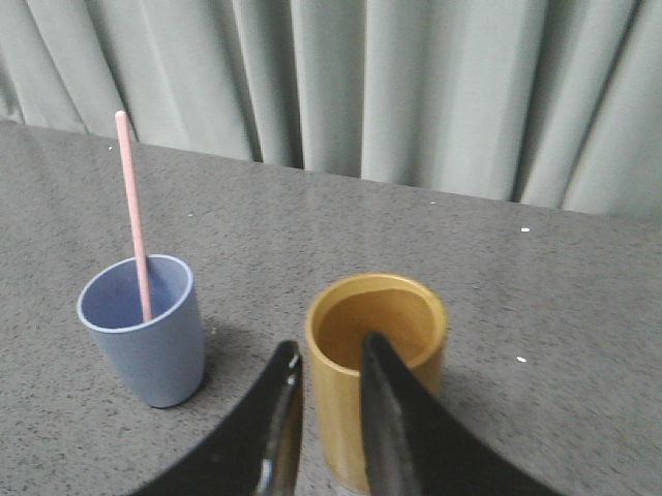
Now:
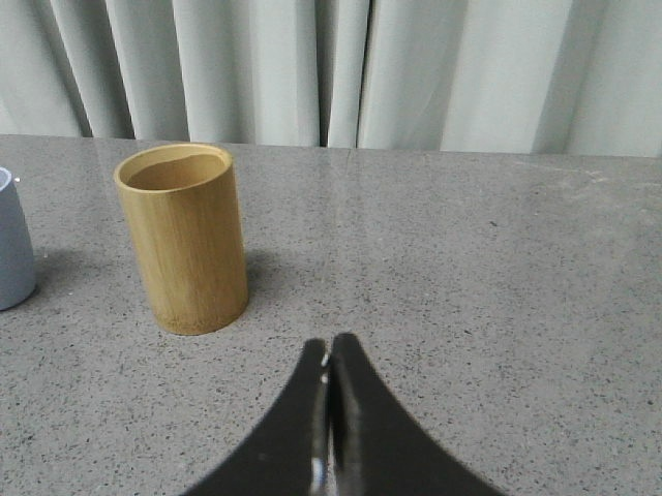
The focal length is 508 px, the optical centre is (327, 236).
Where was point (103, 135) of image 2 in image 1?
[273, 161]
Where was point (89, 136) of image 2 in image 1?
[259, 161]
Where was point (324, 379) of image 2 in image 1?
on the gripper
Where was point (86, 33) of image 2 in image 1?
[268, 57]
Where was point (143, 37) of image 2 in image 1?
[327, 65]
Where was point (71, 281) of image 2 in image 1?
[238, 376]
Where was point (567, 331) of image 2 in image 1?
out of view
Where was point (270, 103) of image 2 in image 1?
[460, 148]
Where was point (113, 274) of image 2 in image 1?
hidden
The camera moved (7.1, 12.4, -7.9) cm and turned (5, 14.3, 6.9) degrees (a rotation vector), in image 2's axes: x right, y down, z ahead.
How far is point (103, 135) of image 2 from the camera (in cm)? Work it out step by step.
Match in image 1: (273, 161)
Lens distortion: small
Without the rotation = (273, 161) rotated by (-5, -14.3, -6.9) degrees = (133, 218)
Disparity in y = 218 - 135 = 83 px
Pixels from centre = 218 - 236 = -18 px
Depth = (focal length · move down - pixels from centre · move ahead) / disparity = (508 · 12.4 - (-18) · (-7.9)) / 83 = (6299.2 - 142.2) / 83 = 6157 / 83 = 74.2 cm
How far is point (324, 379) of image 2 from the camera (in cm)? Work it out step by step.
Match in image 1: it moves with the camera, so can't triangulate
Depth by eye ≈ 9.2 cm
